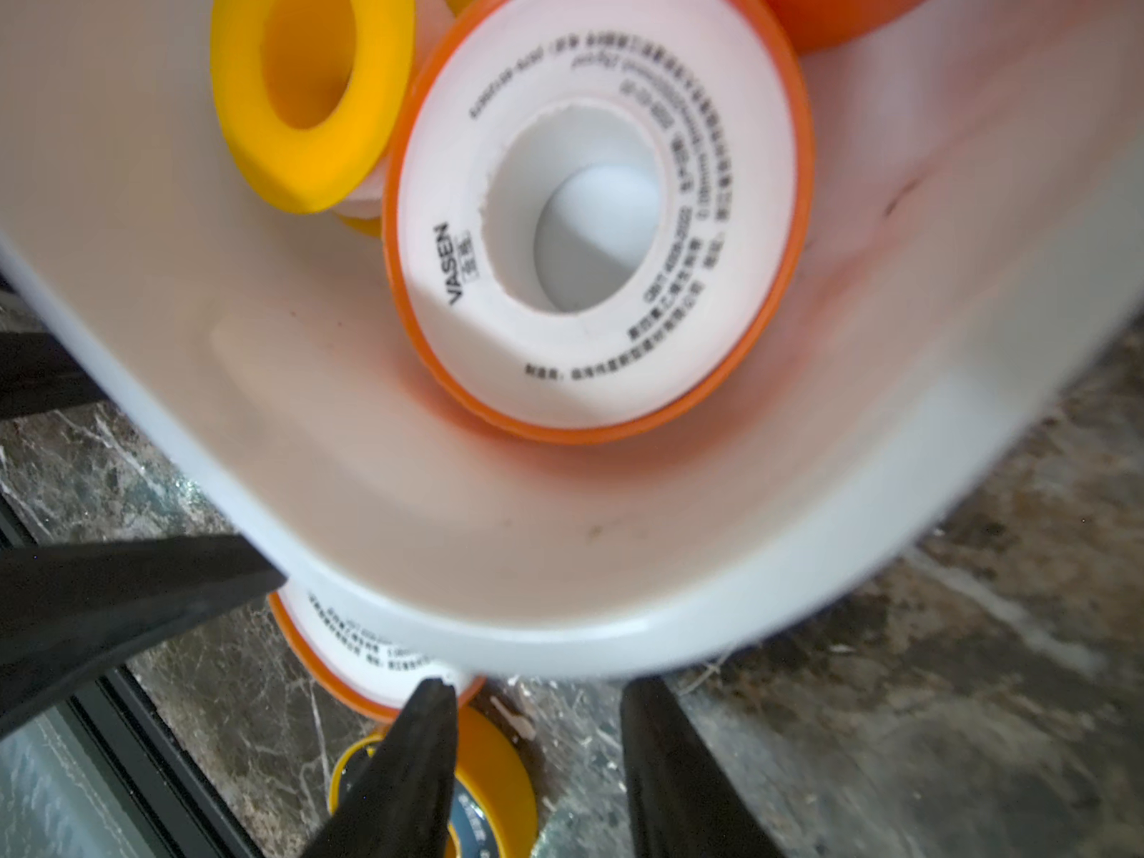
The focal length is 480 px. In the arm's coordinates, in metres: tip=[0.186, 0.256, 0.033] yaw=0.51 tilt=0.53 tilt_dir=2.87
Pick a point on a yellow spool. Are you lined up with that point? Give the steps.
Yellow spool: pixel (490, 773)
Where the gripper would land: (580, 637)
Offset right in the picture: about -0.019 m
Offset up in the picture: about -0.030 m
Picture right, in the arm's axes = (cos(yaw), sin(yaw)) = (cos(0.51), sin(0.51)) = (0.873, 0.488)
Picture up, in the arm's axes = (-sin(yaw), cos(yaw)) = (-0.488, 0.873)
Move = offset right * picture right + offset up * picture up = -0.019 * (0.873, 0.488) + (-0.030) * (-0.488, 0.873) = (-0.002, -0.035) m
Target = tip + move = (0.186, 0.256) + (-0.002, -0.035) = (0.184, 0.221) m
Length of the move = sqrt((-0.002)^2 + (-0.035)^2) = 0.035 m
Lined up (within 0.02 m)? 0.035 >= 0.02, so no
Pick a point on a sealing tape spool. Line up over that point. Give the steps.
Sealing tape spool: pixel (657, 91)
Where the gripper would land: (580, 637)
Offset right in the picture: about 0.020 m
Offset up in the picture: about 0.100 m
Picture right, in the arm's axes = (cos(yaw), sin(yaw)) = (cos(0.51), sin(0.51)) = (0.873, 0.488)
Picture up, in the arm's axes = (-sin(yaw), cos(yaw)) = (-0.488, 0.873)
Move = offset right * picture right + offset up * picture up = 0.020 * (0.873, 0.488) + 0.100 * (-0.488, 0.873) = (-0.031, 0.097) m
Target = tip + move = (0.186, 0.256) + (-0.031, 0.097) = (0.155, 0.353) m
Length of the move = sqrt((-0.031)^2 + 0.097^2) = 0.102 m
Lined up before moving (within 0.02 m)? 0.102 >= 0.02, so no
